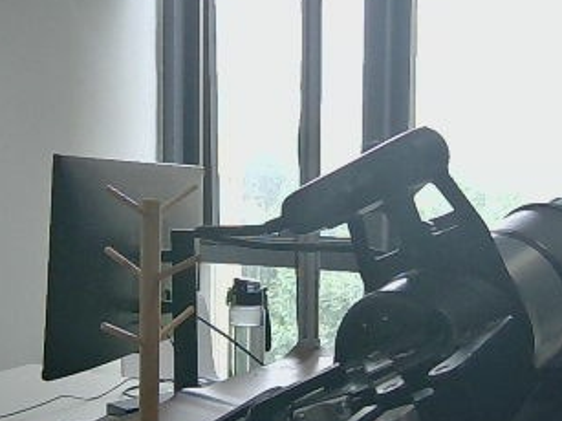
Question: Guess how far the spot at (379, 271) is from the lens. Give it in millimeters. A rough figure will do.
Answer: 435 millimeters.

Question: What's the range from the camera to the spot at (83, 167)? Give it in millimeters. A rough figure will do.
Answer: It's roughly 1245 millimeters from the lens.

Question: Find which of the spot at (550, 279) and the spot at (54, 306) lies farther from the camera.
Answer: The spot at (54, 306) is the farther one.

Question: What is the depth value of the spot at (414, 290)? Give it in millimeters. A rough figure will do.
Answer: The spot at (414, 290) sits about 399 millimeters away.

Question: Along the camera's viewing axis, how much farther is the spot at (74, 75) than the spot at (251, 409)? Give it in millimeters. A rough figure will do.
Answer: Around 2524 millimeters, I think.

Question: How far is the spot at (54, 306) located from the spot at (83, 167)? Give it in millimeters. A rough figure will do.
Answer: They're about 205 millimeters apart.

Question: How far off is the spot at (414, 290) from the spot at (251, 409)? Give it in millimeters. A rough figure will do.
Answer: About 96 millimeters apart.

